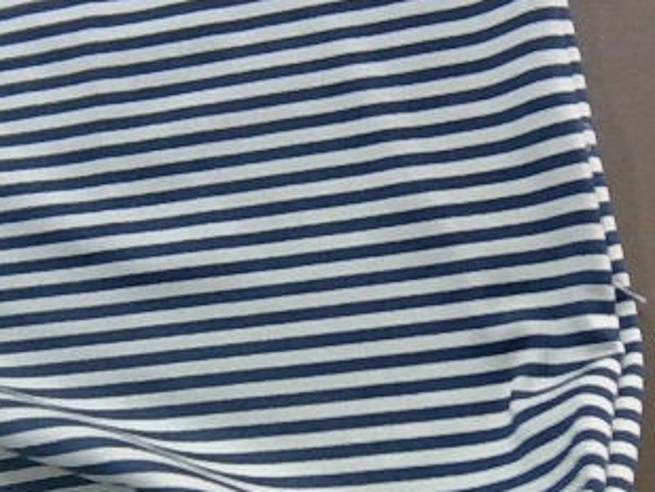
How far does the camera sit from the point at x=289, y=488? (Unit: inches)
Looks like 8.5 inches.

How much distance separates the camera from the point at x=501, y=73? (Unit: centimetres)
It's about 22.0 centimetres away.

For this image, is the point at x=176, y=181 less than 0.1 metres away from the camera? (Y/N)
N

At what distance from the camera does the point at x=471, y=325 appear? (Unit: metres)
It's 0.211 metres away.

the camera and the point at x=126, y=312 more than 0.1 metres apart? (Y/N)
Y

